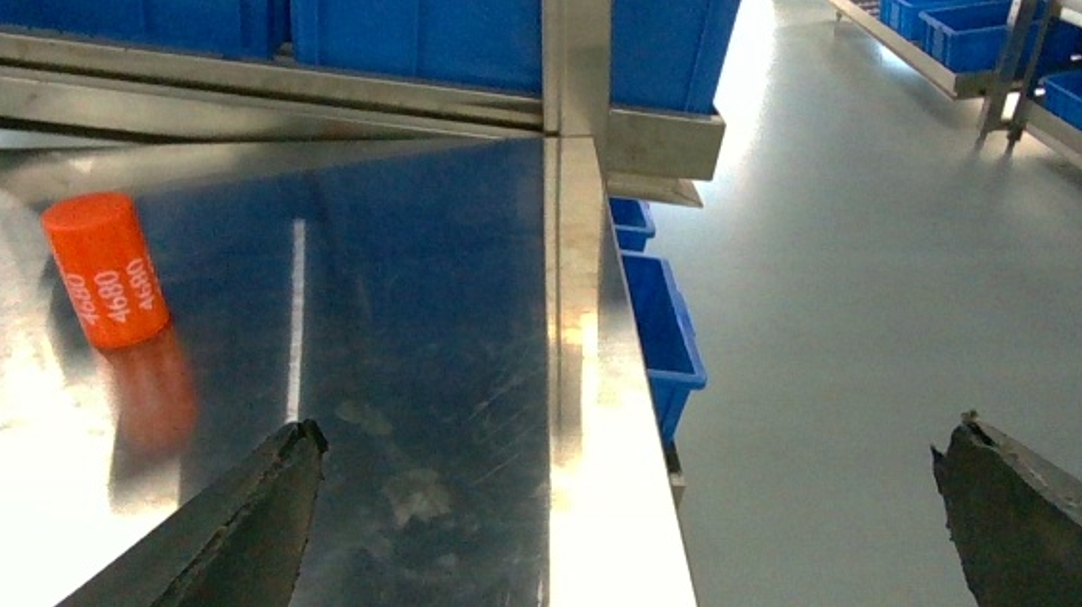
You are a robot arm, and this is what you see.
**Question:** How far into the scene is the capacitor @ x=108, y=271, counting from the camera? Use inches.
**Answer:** That's 17.3 in.

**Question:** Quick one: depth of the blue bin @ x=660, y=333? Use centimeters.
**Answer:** About 125.3 cm.

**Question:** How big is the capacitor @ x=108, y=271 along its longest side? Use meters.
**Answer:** close to 0.094 m

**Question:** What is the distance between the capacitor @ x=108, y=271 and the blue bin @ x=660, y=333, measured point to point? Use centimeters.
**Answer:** Roughly 92.4 cm in a straight line.

